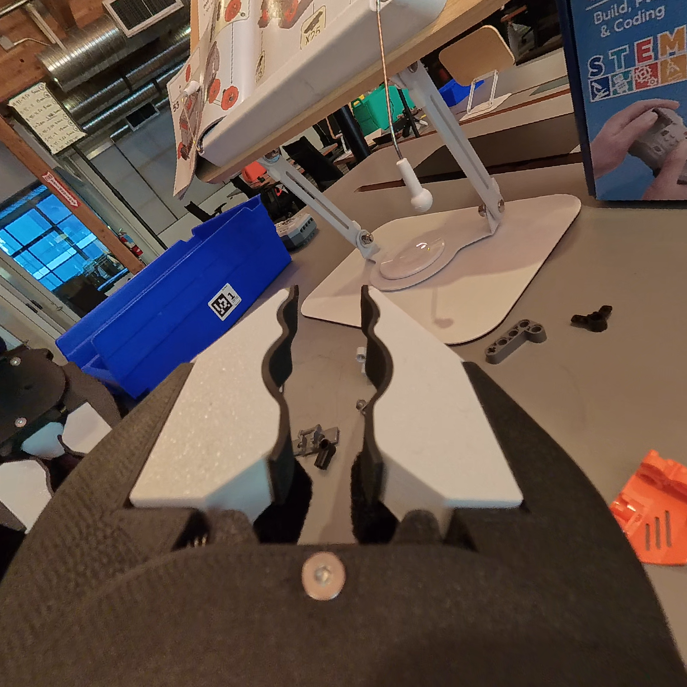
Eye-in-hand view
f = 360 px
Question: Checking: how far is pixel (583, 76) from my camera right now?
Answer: 213 millimeters

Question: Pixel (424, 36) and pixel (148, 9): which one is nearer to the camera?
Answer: pixel (424, 36)

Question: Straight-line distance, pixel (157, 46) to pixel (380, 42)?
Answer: 5932 millimeters

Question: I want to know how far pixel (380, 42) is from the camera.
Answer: 156 millimeters

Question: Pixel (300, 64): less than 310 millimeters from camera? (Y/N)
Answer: Y

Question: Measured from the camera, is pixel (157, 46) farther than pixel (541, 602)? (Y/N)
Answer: Y

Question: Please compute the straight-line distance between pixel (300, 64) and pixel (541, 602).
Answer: 234 millimeters

